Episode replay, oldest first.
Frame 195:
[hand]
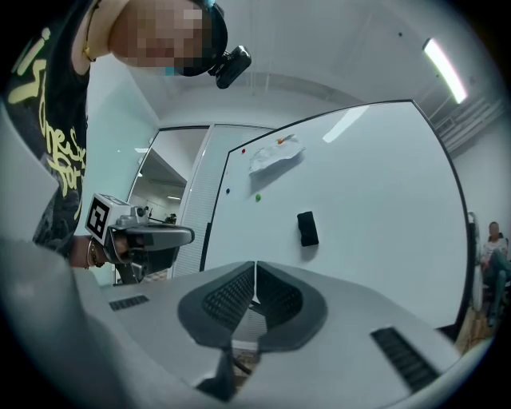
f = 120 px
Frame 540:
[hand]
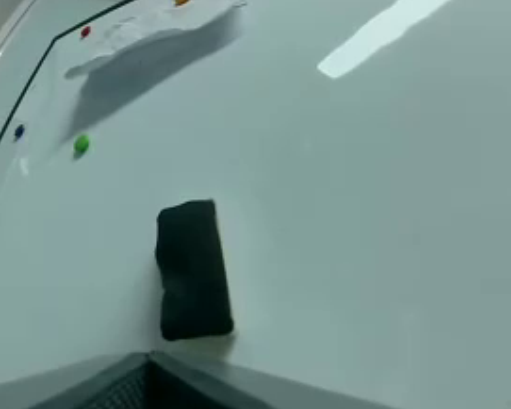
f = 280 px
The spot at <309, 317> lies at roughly 0.2 m from the camera.
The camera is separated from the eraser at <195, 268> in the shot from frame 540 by 0.2 m.
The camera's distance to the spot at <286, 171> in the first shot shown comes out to 0.5 m.
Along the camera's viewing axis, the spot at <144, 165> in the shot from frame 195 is 2.1 m out.
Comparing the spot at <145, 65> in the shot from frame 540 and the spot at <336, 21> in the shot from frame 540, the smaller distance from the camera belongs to the spot at <336, 21> in the shot from frame 540.
